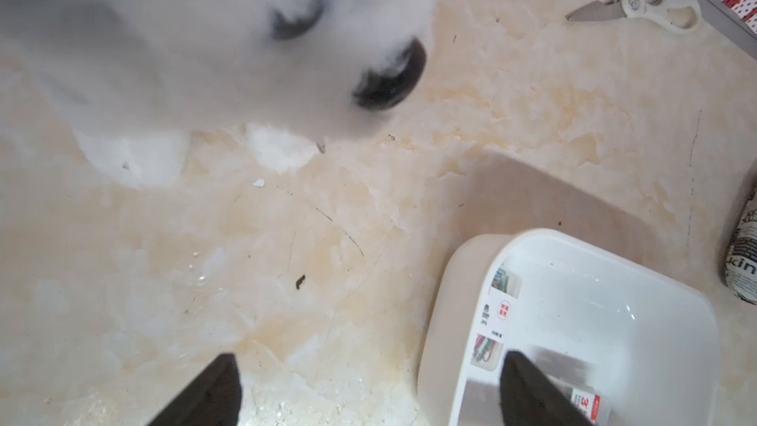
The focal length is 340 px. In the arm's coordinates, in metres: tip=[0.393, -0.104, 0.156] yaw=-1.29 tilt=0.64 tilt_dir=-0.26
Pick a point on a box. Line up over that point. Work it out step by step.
Box: at (614, 324)
Where the gripper would land: (292, 272)
Offset right in the image ≈ 0.297 m
Offset up in the image ≈ -0.066 m
Image right, in the arm's axes = (cos(yaw), sin(yaw)) = (cos(-1.29), sin(-1.29)) = (0.277, -0.961)
Image up, in the arm's axes = (-sin(yaw), cos(yaw)) = (0.961, 0.277)
Move = offset right × image right + offset up × image up = 0.297 × (0.277, -0.961) + (-0.066) × (0.961, 0.277) = (0.019, -0.304) m
New position = tip + move = (0.393, -0.104) + (0.019, -0.304) = (0.412, -0.408) m
Distance to move = √(0.019² + (-0.304)²) = 0.305 m
Lined up before moving (within 0.02 m)? 0.305 ≥ 0.02, so no
